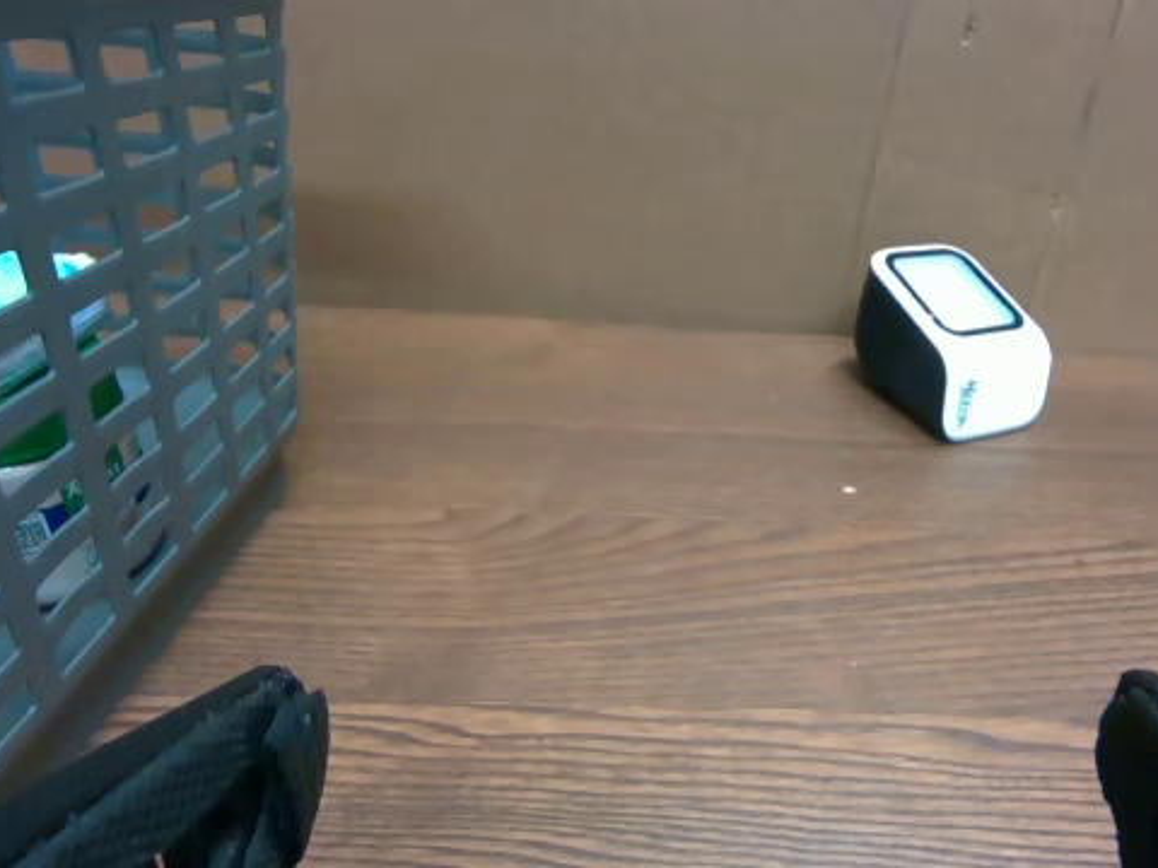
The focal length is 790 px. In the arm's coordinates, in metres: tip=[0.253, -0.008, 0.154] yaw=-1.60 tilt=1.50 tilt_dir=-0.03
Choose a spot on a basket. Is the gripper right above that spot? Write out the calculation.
Basket: pixel (107, 396)
Where the gripper would land: below the picture
Error right in the picture ≈ -0.177 m
Error up in the picture ≈ 0.151 m
Picture right, in the arm's axes = (cos(yaw), sin(yaw)) = (cos(-1.60), sin(-1.60)) = (-0.029, -1.000)
Picture up, in the arm's axes = (-sin(yaw), cos(yaw)) = (1.000, -0.029)
Move = error right × picture right + error up × picture up = -0.177 × (-0.029, -1.000) + 0.151 × (1.000, -0.029) = (0.156, 0.173) m
Target = tip + move = (0.253, -0.008) + (0.156, 0.173) = (0.409, 0.165) m
Length of the move = √(0.156² + 0.173²) = 0.233 m
Lined up (within 0.02 m)? 0.233 ≥ 0.02, so no
